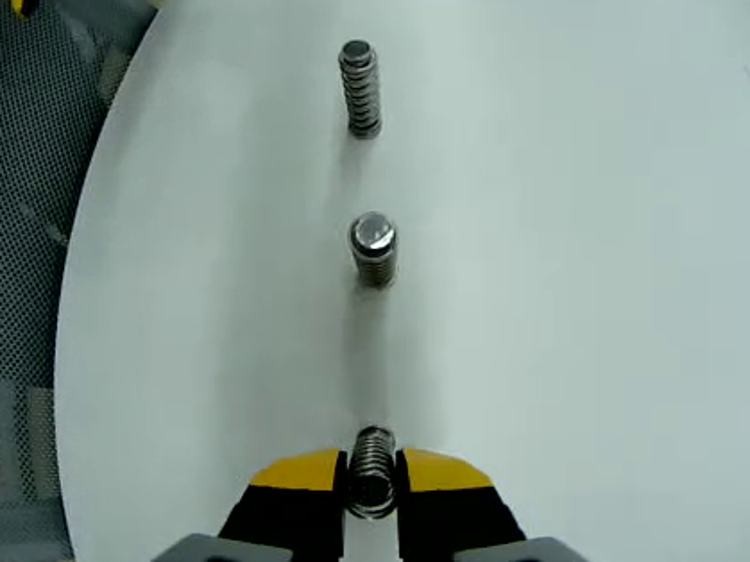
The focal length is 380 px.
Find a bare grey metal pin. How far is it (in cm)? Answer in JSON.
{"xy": [371, 233], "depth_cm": 11.3}
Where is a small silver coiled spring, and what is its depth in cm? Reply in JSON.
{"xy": [358, 59], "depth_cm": 12.9}
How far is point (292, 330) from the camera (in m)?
0.167
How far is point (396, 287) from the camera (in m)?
0.169
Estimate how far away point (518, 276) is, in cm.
16.8
